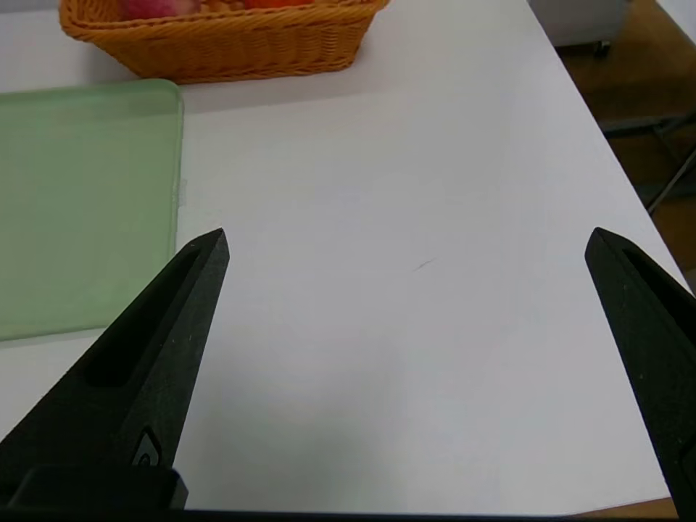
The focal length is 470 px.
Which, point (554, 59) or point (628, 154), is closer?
point (554, 59)

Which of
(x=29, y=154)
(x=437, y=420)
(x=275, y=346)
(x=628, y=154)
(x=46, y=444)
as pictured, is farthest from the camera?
(x=628, y=154)

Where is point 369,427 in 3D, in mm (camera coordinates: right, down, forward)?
(14, 107, 303)

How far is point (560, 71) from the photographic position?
50.7cm

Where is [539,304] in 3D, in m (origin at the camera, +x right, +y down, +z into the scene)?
(0.144, 0.033, 0.350)

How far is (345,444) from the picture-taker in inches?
11.70

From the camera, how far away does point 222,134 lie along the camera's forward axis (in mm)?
452

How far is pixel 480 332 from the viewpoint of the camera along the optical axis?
0.338 m

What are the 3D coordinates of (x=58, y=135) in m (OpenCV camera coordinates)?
(-0.270, -0.117, 0.450)

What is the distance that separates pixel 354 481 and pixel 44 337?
24.1cm

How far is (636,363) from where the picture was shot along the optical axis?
0.326 ft

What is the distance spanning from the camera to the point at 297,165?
42.9 cm

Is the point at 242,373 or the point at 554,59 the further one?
the point at 554,59

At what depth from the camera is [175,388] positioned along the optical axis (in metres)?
0.093

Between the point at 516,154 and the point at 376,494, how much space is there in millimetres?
318

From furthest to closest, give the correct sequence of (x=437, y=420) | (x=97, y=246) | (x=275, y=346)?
(x=97, y=246)
(x=275, y=346)
(x=437, y=420)

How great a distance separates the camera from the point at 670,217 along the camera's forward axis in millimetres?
1422

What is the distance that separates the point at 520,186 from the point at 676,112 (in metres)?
1.687

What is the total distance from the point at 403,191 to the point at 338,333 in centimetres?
14.4

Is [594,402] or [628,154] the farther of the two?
[628,154]

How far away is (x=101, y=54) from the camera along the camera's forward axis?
0.526 metres

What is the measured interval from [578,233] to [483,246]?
0.082 metres

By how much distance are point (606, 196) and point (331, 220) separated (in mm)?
242
